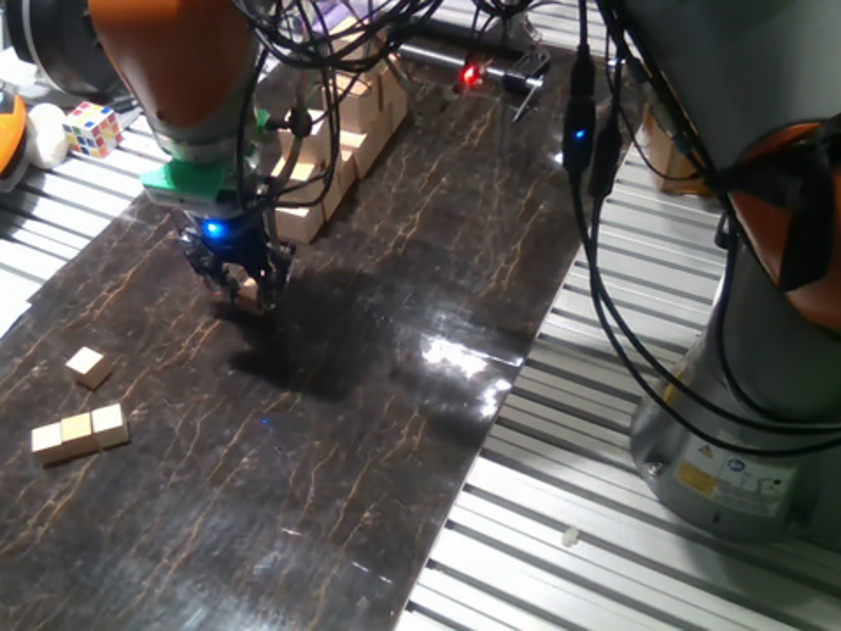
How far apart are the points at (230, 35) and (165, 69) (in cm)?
6.0
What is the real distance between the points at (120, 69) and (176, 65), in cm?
5.8
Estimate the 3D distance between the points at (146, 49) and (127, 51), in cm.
2.0
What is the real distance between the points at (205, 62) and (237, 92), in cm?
5.5
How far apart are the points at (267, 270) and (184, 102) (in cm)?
27.8
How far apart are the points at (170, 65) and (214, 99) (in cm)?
5.4
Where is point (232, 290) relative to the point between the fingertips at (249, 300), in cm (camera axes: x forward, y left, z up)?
-0.5, 2.0, 1.3
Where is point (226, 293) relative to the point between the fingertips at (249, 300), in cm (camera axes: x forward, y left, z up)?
-1.5, 2.5, 0.8
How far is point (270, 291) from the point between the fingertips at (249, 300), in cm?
4.6
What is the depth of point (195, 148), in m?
0.740
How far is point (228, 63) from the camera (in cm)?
68.4
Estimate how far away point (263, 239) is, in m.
0.887
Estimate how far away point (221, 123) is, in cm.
72.7
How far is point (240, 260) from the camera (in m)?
0.891
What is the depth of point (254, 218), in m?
0.852
